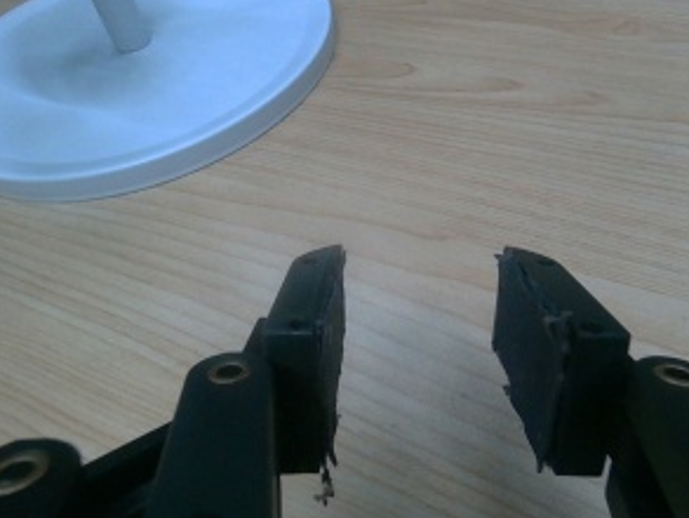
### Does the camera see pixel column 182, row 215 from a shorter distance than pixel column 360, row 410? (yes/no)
No.

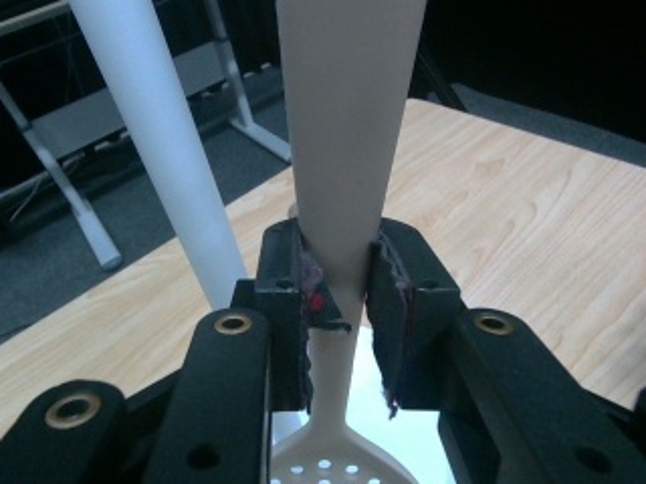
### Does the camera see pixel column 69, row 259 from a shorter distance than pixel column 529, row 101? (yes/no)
Yes.

